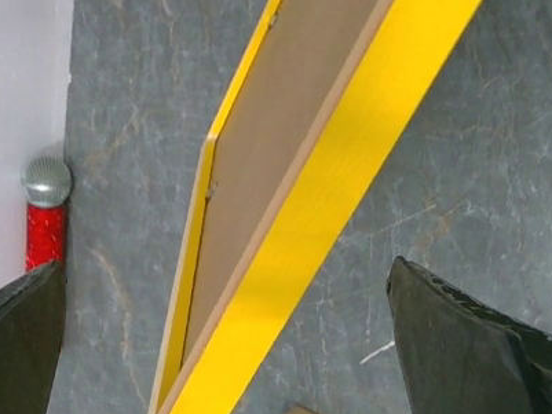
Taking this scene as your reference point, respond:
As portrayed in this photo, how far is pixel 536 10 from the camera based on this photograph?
38.7cm

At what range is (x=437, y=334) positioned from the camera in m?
0.118

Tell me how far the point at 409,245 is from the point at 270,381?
7.34 inches

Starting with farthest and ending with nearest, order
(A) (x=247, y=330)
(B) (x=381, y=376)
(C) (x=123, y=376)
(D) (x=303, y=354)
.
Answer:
(C) (x=123, y=376), (D) (x=303, y=354), (B) (x=381, y=376), (A) (x=247, y=330)

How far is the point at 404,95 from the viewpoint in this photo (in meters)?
0.142

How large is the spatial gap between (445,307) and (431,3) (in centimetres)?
6.7

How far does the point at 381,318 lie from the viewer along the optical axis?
1.557 feet

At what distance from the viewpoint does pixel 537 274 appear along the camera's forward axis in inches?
16.20

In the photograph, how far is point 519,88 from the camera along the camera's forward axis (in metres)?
0.399

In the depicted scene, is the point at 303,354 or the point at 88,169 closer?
the point at 303,354

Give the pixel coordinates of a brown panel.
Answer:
(304, 61)

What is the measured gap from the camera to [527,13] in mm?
389

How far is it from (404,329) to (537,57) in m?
0.312

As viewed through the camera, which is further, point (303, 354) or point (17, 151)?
point (17, 151)

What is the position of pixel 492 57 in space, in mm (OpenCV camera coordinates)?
(143, -100, 404)

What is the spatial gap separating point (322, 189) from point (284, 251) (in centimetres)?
2.1

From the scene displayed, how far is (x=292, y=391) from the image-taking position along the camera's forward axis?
0.529 m

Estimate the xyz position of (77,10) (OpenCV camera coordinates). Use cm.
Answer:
(-20.1, -19.9, 58.6)
